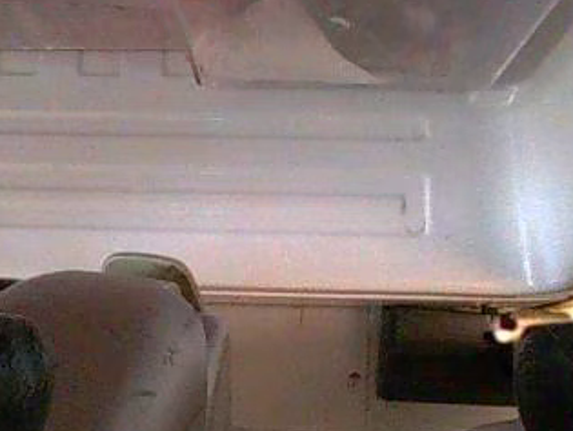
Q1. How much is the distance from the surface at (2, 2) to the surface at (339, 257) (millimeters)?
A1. 224

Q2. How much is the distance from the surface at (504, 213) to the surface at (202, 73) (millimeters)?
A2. 187

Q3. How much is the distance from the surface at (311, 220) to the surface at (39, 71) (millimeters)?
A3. 175

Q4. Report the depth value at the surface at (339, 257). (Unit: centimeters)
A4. 43

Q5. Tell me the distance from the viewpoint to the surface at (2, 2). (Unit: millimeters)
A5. 371

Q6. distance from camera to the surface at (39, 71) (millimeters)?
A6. 411

